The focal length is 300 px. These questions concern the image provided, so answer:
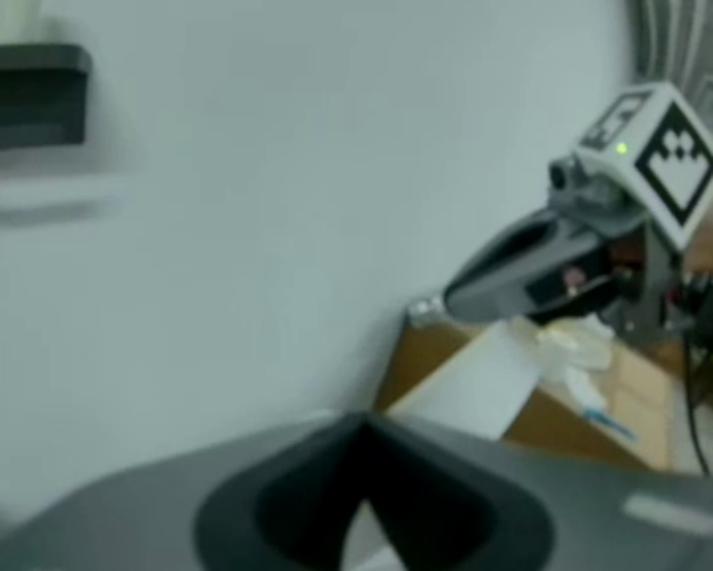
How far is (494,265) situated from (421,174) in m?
0.48

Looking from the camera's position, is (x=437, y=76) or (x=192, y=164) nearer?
(x=192, y=164)

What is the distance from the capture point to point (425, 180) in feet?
2.11

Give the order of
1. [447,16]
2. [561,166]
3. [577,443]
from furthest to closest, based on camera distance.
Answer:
1. [577,443]
2. [447,16]
3. [561,166]

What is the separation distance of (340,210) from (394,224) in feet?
0.53

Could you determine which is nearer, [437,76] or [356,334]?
[437,76]

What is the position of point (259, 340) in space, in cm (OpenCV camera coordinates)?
(-18.9, 10.9, 56.4)

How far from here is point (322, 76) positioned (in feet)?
1.23

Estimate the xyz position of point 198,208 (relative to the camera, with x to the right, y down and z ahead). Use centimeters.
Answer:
(-21.6, -10.3, 37.0)

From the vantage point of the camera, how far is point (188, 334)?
0.46 m

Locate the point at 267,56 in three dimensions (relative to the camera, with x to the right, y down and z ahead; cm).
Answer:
(-11.7, -29.6, 31.6)

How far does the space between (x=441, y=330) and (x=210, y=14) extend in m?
0.81

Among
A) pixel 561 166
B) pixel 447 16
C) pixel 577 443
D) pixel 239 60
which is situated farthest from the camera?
pixel 577 443

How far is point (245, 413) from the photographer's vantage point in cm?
64.6

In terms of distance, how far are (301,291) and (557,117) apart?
1250 millimetres

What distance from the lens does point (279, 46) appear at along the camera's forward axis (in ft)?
1.04

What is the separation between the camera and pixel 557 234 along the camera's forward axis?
160 mm

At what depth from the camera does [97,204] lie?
282mm

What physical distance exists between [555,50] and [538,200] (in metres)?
0.66

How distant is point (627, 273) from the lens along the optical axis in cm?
13.2

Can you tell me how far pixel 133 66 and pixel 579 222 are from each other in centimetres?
43.7

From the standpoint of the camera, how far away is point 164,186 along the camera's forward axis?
32.7cm

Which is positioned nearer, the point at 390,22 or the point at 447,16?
the point at 390,22
